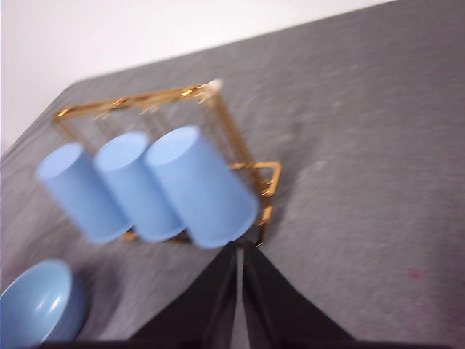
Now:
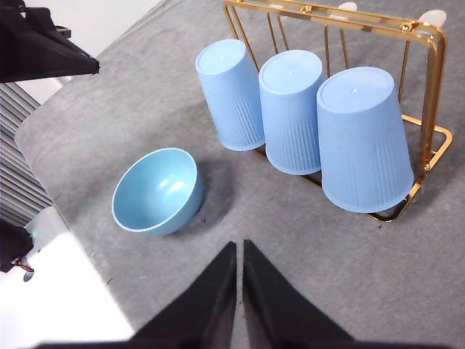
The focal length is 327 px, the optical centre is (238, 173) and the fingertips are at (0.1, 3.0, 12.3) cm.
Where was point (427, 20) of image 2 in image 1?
[204, 84]
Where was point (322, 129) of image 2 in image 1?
[164, 182]
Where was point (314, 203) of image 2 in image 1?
[196, 258]
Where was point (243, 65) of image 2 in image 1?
[83, 161]
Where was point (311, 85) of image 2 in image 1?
[142, 153]
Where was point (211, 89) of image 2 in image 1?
[60, 189]
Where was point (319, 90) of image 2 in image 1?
[148, 154]
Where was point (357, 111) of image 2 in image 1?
[178, 156]
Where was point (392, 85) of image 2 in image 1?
[197, 132]
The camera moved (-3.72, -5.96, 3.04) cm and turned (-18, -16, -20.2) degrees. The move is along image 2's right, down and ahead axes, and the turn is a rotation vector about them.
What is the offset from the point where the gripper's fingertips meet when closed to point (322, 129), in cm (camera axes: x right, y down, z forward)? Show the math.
Same point in image 1: (164, 182)
Lens distortion: small
Corrected for the turn = (164, 182) rotated by (18, 16, 20.2) degrees = (274, 68)
Shift in y = 68 - 129 = -61 px
Pixels from centre = 68 - 173 = -105 px
Depth = (focal length · move down - pixels from centre · move ahead) / shift = (327 · (-5.96) - (-105) · 3.04) / (-61) = (-1948.92 - (-319.2)) / (-61) = -1629.72 / (-61) = 26.7 cm
Right of the camera = (x - centre x) · depth / focal length = (322 - 238) · 26.7 / 327 = 6.9 cm
Down from the camera = (y - centre y) · depth / focal length = (129 - 173) · 26.7 / 327 = -3.6 cm
Offset = (right, down, depth) - fingertips = (6.9, -3.6, 26.7) - (0.1, 3.0, 12.3) = (6.8, -6.6, 14.4) cm
If I closed now, would that point be between the fingertips? no
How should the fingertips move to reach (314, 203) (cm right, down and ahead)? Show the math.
Same point in image 1: (196, 258)
Lens distortion: small
Corrected for the turn = (196, 258) rotated by (18, 16, 20.2) degrees = (278, 152)
Shift in y = 152 - 203 = -51 px
Pixels from centre = 152 - 173 = -21 px
Depth = (focal length · move down - pixels from centre · move ahead) / shift = (327 · (-5.96) - (-21) · 3.04) / (-51) = (-1948.92 - (-63.84)) / (-51) = -1885.08 / (-51) = 37.0 cm
Right of the camera = (x - centre x) · depth / focal length = (314 - 238) · 37.0 / 327 = 8.6 cm
Down from the camera = (y - centre y) · depth / focal length = (203 - 173) · 37.0 / 327 = 3.4 cm
Offset = (right, down, depth) - fingertips = (8.6, 3.4, 37.0) - (0.1, 3.0, 12.3) = (8.5, 0.4, 24.7) cm
If I closed now, would that point be between the fingertips? no
